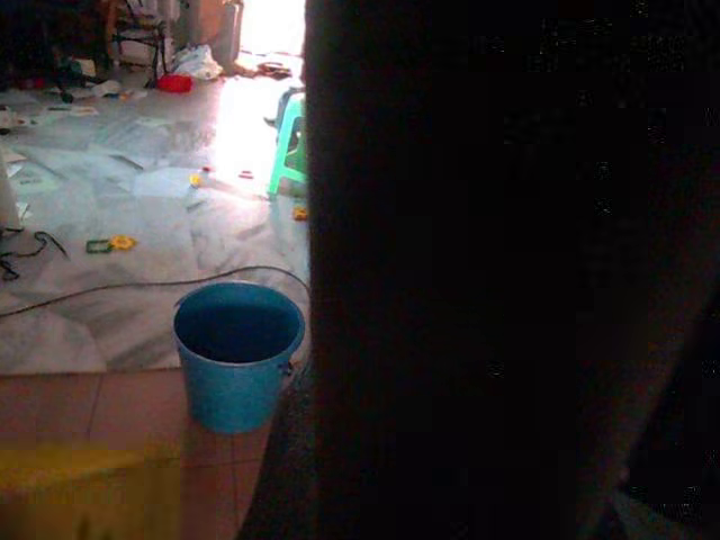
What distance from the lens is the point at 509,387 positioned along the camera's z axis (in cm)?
6.2

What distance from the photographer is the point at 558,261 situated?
0.055m

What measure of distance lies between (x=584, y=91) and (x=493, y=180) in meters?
0.013

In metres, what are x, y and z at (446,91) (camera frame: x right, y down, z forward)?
(0.009, -0.018, 0.048)

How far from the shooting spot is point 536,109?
4.9 cm

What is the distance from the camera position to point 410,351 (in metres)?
0.060

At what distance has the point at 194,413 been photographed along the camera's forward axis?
3.242 ft

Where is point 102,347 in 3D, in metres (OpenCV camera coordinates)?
(-0.635, 0.204, 1.122)

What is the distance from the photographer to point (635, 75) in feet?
0.156

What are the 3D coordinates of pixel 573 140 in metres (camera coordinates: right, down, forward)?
(0.023, -0.014, 0.050)

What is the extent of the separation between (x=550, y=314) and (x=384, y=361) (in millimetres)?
22

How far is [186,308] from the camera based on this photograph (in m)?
0.952

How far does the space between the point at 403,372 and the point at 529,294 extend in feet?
0.064

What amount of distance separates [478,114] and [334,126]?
0.61 inches

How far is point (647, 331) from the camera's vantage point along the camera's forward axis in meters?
0.058

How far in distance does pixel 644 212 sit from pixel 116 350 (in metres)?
1.260

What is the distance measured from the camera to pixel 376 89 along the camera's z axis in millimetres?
48

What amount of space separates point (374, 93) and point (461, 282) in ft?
0.081
